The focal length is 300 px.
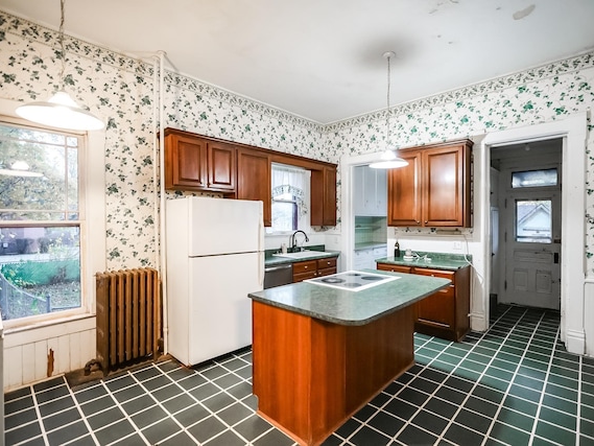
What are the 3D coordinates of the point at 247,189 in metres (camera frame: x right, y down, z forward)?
(-0.61, -0.42, 3.85)

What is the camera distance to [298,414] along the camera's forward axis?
193 cm

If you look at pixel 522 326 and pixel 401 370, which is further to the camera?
pixel 522 326

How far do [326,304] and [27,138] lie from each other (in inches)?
113

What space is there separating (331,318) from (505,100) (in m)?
3.45

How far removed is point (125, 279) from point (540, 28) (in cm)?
433

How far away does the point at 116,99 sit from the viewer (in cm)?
308

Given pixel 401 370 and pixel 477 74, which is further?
pixel 477 74

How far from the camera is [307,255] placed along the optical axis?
4427mm

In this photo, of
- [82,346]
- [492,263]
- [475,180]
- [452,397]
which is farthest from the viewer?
[492,263]

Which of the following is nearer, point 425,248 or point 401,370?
point 401,370

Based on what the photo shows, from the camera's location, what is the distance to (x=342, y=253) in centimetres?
500

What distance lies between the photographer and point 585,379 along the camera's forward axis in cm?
248

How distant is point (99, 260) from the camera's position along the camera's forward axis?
294cm

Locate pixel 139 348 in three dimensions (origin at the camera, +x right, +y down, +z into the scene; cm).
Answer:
(-152, 121, 299)

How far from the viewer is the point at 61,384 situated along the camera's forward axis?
2.64 meters

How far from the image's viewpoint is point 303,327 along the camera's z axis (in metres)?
1.87

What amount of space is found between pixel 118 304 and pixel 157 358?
2.32 ft

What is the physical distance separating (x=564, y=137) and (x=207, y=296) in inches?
160

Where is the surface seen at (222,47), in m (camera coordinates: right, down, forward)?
(-0.70, -1.67, 2.91)

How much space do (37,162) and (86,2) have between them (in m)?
1.37

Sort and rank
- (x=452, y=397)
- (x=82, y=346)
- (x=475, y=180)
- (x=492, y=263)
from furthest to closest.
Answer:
1. (x=492, y=263)
2. (x=475, y=180)
3. (x=82, y=346)
4. (x=452, y=397)

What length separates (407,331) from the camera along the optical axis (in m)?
2.81
